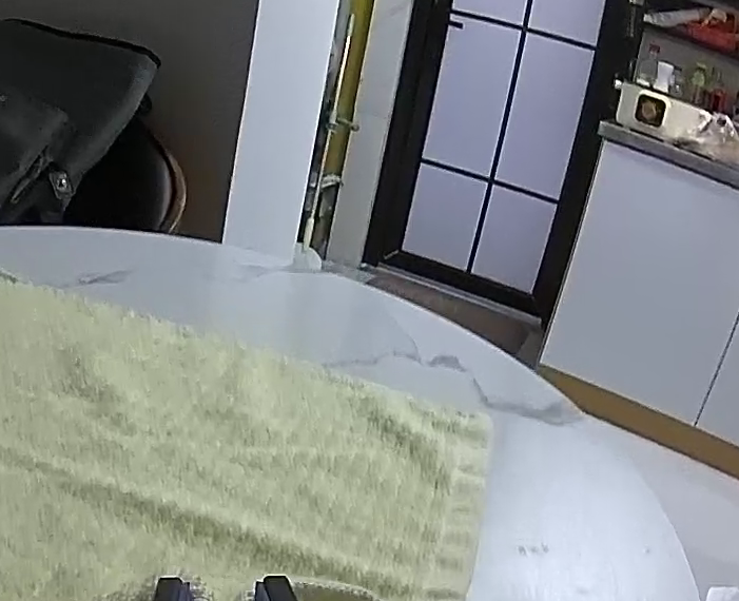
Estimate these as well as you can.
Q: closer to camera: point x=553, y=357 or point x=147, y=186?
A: point x=147, y=186
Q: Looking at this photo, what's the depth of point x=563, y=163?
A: about 8.3 feet
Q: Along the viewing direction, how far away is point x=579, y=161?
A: about 8.2 feet
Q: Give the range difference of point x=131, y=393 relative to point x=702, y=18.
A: about -5.8 feet
